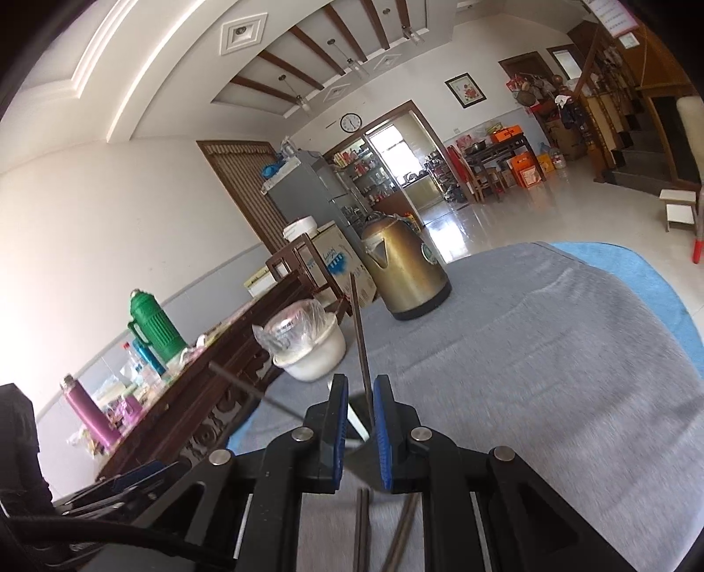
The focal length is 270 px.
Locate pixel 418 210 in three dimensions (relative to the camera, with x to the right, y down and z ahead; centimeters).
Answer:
(113.5, -181.0, 458.9)

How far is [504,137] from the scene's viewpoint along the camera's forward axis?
2.77 meters

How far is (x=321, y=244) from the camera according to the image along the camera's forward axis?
87.72 inches

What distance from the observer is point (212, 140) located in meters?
2.39

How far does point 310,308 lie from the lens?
0.58 m

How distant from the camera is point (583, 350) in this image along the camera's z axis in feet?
0.77

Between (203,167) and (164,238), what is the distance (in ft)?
3.59

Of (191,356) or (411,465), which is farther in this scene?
(191,356)

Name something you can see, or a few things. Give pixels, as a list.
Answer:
- chopstick (362,348)

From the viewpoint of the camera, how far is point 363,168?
13.904 ft

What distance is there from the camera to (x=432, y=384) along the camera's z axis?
0.37 m

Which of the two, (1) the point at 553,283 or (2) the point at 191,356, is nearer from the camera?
(1) the point at 553,283

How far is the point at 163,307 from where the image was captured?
56.32 inches

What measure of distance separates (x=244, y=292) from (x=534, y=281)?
2123mm

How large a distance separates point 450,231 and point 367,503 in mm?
3428

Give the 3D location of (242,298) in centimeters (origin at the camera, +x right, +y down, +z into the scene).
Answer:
(-92.3, -8.9, 207.8)

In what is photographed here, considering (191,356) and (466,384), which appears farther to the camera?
(191,356)

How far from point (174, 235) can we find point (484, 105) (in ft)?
15.18
